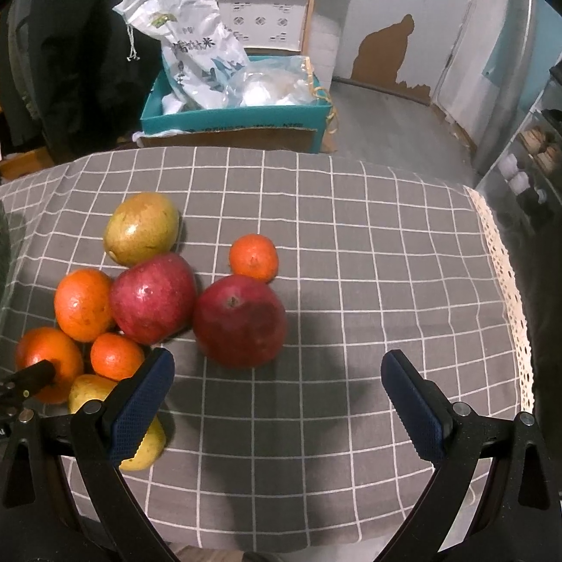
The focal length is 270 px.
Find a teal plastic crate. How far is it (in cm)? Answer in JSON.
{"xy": [311, 116], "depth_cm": 41.9}
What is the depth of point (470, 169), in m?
1.007
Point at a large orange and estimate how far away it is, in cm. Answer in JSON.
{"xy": [81, 299], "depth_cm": 16.3}
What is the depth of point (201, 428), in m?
0.183
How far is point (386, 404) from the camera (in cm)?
20.4
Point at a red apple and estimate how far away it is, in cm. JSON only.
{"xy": [240, 319], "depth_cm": 17.2}
